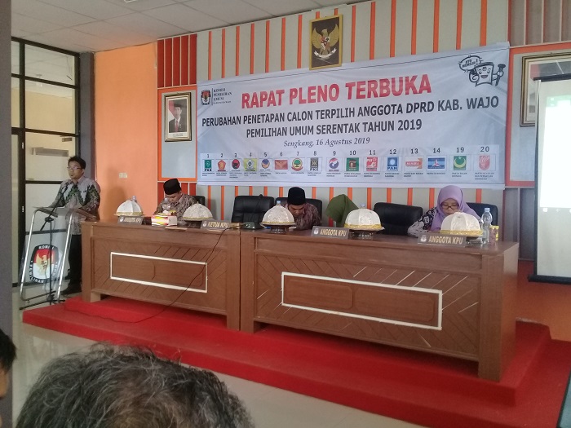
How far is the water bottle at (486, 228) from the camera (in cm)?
338.9
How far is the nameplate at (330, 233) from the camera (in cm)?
367.4
